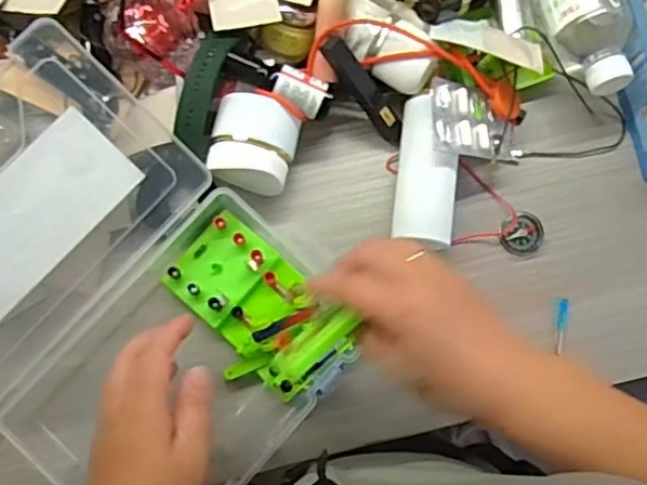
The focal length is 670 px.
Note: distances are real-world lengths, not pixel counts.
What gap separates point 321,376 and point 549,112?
28.8 centimetres

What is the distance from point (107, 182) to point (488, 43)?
0.977ft

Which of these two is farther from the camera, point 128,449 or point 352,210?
point 352,210

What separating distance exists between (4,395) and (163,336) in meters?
0.125

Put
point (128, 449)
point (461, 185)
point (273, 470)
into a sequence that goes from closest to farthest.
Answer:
point (128, 449), point (273, 470), point (461, 185)

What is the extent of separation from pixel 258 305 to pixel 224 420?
3.40 inches

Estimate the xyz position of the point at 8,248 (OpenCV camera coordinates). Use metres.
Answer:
(-0.222, 0.004, 0.472)

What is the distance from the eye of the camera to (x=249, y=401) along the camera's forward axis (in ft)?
1.640

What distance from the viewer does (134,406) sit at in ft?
1.323

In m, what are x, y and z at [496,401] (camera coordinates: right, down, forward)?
(0.093, 0.086, 0.363)

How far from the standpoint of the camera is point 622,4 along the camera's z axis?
51.8cm

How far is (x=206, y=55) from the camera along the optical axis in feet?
1.593

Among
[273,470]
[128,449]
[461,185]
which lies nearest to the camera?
[128,449]

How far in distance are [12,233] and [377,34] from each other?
0.991 ft

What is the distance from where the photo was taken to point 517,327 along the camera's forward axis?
522 mm

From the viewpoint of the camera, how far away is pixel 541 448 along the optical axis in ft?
1.175

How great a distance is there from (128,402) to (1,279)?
0.143 m

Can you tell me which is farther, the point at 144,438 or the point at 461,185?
the point at 461,185

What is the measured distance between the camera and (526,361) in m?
0.369

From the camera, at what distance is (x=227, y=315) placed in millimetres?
498

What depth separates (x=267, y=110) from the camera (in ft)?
1.616

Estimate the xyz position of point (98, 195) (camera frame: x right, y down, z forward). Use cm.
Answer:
(-16.4, -3.4, 48.8)

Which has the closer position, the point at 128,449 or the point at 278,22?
the point at 128,449
